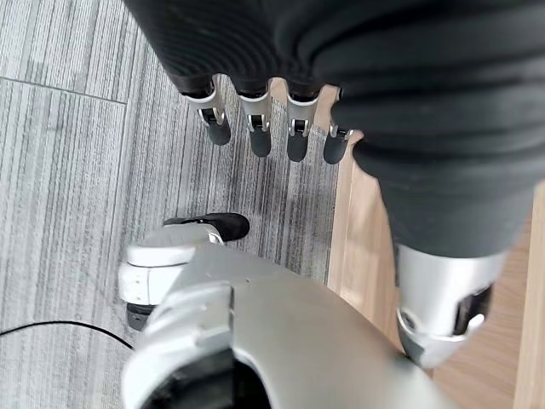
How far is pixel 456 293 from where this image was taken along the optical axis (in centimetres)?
7.4

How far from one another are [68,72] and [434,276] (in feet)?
2.250

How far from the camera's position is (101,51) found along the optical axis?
52.3 cm

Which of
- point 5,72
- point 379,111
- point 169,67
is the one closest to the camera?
point 379,111

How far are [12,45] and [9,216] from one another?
1.033 ft

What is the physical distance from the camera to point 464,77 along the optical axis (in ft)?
0.160

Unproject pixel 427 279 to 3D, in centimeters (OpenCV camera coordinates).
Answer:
(4.2, 1.7, 7.6)

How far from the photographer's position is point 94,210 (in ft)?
1.716

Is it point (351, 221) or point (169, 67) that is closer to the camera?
point (169, 67)

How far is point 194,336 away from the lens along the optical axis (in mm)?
91

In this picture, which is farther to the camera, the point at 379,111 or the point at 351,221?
the point at 351,221

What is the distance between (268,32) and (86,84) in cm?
62.4

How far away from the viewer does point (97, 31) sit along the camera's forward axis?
0.520 m

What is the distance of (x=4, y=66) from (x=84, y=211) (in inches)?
11.55

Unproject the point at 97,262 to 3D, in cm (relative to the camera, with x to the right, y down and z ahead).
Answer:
(-35.4, 8.3, 52.5)

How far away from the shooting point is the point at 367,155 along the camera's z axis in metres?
0.073

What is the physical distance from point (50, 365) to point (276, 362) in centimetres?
63.9

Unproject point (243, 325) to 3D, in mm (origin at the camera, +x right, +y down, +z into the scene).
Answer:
(-12, 37, 93)

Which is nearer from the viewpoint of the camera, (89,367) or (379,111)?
(379,111)

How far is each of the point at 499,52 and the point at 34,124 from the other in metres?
0.678

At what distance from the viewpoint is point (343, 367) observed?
0.082 m

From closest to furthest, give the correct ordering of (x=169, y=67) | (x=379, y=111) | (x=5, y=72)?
(x=379, y=111), (x=169, y=67), (x=5, y=72)

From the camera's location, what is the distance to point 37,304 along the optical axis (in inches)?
19.41
